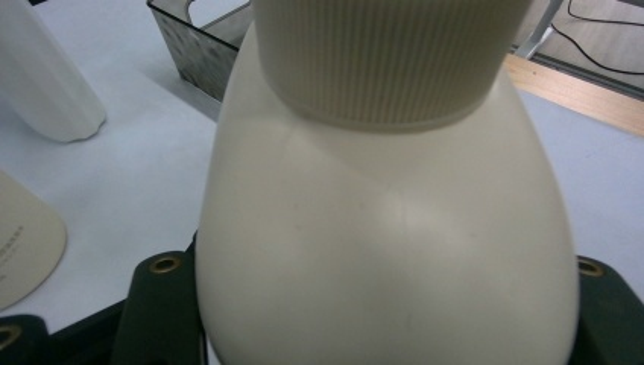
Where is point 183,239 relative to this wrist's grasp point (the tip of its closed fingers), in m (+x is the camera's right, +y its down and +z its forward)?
(-0.107, 0.034, 0.121)

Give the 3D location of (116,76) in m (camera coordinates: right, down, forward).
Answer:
(-0.212, -0.109, 0.339)

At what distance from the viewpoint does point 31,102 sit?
25.1 centimetres

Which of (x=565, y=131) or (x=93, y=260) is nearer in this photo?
(x=93, y=260)

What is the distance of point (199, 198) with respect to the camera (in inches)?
9.98

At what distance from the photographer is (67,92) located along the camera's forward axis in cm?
25.9

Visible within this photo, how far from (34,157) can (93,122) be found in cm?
5.5

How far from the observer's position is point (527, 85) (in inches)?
13.99

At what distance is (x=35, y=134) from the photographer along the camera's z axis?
29.3 cm

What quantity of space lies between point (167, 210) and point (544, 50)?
5.603 feet

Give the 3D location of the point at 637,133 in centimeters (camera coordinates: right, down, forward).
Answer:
(29.8, -4.6, 31.0)

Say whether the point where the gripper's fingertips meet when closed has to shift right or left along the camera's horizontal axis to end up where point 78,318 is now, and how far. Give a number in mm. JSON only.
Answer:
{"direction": "left", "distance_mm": 160}

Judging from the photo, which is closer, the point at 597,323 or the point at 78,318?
the point at 597,323

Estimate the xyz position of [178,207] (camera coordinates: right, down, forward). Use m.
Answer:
(-0.108, 0.019, 0.248)

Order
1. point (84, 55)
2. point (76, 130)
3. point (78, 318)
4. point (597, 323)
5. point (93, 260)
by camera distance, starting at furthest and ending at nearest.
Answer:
1. point (84, 55)
2. point (76, 130)
3. point (93, 260)
4. point (78, 318)
5. point (597, 323)

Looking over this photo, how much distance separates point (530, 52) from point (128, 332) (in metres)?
1.689

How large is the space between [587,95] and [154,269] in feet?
1.426

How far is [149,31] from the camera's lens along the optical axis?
0.388 m

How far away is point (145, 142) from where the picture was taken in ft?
0.941

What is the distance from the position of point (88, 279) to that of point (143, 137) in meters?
0.126

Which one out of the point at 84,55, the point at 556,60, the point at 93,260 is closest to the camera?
the point at 93,260

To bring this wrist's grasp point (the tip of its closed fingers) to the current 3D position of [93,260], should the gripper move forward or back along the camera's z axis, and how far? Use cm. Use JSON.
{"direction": "forward", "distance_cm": 11.2}

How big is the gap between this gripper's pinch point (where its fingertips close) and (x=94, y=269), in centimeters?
20.2

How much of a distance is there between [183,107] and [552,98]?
37.5 centimetres

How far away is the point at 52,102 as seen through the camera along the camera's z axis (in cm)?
25.6

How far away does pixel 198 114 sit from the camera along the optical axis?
306mm

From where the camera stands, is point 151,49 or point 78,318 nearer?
point 78,318
